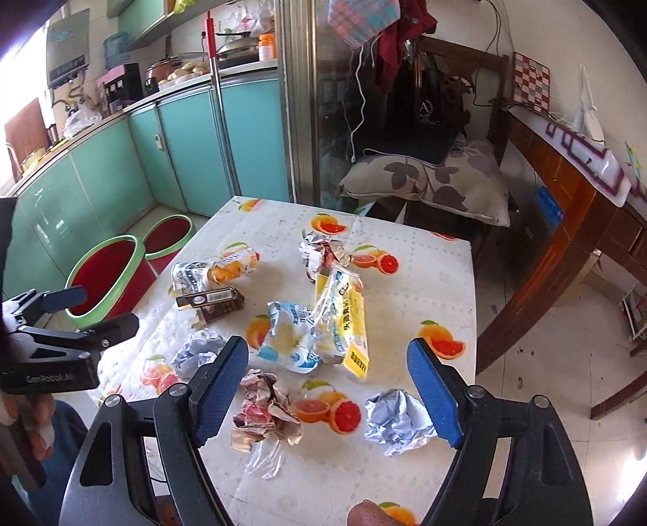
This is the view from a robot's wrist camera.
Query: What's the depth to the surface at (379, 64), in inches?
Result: 23.3 inches
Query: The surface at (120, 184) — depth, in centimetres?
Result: 110.4 centimetres
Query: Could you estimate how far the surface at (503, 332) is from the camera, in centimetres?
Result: 42.1 centimetres
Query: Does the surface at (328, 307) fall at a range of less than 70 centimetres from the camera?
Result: Yes
